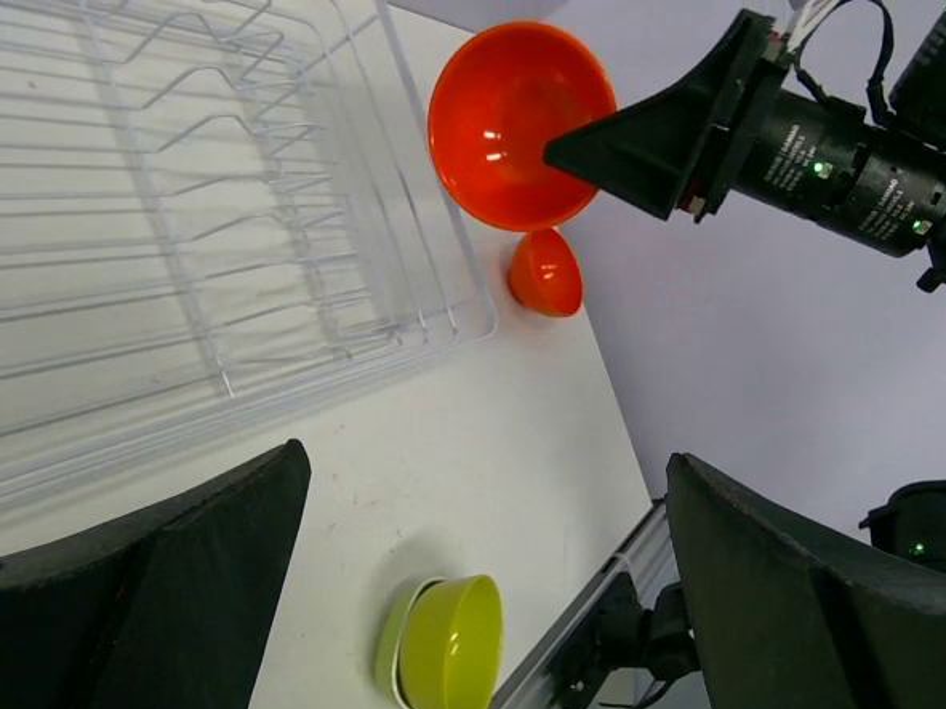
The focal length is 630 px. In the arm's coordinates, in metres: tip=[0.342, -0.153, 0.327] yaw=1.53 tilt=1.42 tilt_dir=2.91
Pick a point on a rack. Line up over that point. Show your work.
Rack: at (236, 247)
Going straight down, the gripper lands at: (46, 579)
Gap right in the image ≈ 0.050 m
Gap up in the image ≈ 0.247 m
Image right, in the arm's axes = (cos(yaw), sin(yaw)) = (cos(1.53), sin(1.53)) = (0.041, 0.999)
Image up, in the arm's axes = (-sin(yaw), cos(yaw)) = (-0.999, 0.041)
Move = gap right × image right + gap up × image up = 0.050 × (0.041, 0.999) + 0.247 × (-0.999, 0.041) = (-0.245, 0.060) m
Goal = tip + move = (0.342, -0.153) + (-0.245, 0.060) = (0.097, -0.093) m
Length of the move = √((-0.245)² + 0.060²) = 0.252 m
Lined up before moving (within 0.02 m)? 0.252 ≥ 0.02, so no
